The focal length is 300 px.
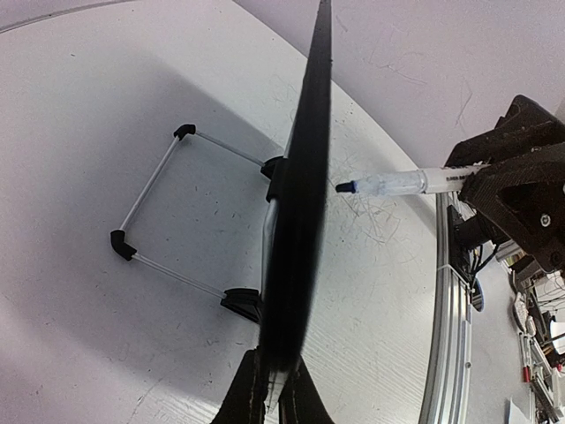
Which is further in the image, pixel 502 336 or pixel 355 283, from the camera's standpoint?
pixel 502 336

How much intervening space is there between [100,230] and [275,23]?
0.639 m

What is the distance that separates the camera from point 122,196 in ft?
0.789

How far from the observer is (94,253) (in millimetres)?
204

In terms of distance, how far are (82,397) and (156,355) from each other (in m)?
0.065

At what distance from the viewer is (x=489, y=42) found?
0.465 m

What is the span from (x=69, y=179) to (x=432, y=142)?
2.367ft

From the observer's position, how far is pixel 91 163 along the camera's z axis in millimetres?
237

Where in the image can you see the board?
(300, 222)

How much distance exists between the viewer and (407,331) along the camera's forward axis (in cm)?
35.0

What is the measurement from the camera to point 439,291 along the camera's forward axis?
440 mm

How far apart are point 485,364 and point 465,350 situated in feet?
0.395

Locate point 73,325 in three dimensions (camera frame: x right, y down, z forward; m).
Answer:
(-0.142, 0.084, 0.169)

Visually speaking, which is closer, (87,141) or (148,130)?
(87,141)

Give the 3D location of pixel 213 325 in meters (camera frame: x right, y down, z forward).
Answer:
(-0.050, 0.097, 0.229)

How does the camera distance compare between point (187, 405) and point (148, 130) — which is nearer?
point (187, 405)

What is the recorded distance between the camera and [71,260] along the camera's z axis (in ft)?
0.624

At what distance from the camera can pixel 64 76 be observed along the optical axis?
10.24 inches
